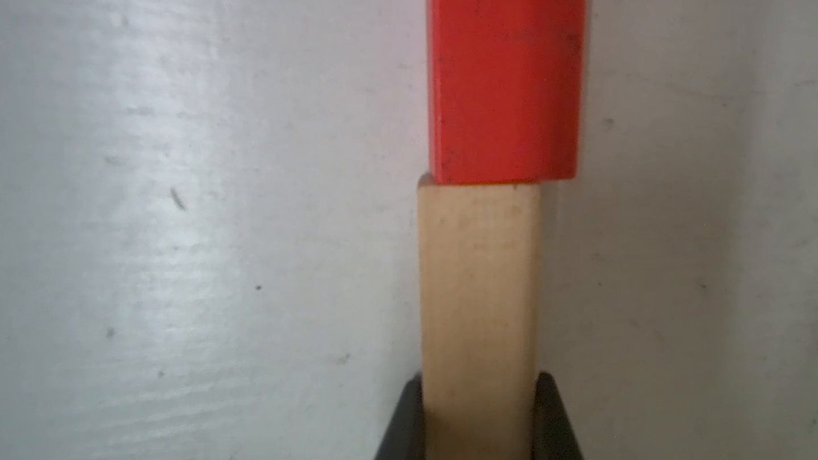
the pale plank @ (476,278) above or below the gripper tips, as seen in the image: above
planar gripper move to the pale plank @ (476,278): 0.2 cm to the right, 3.9 cm up
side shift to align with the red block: 0.7 cm to the right
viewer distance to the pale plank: 7.6 cm
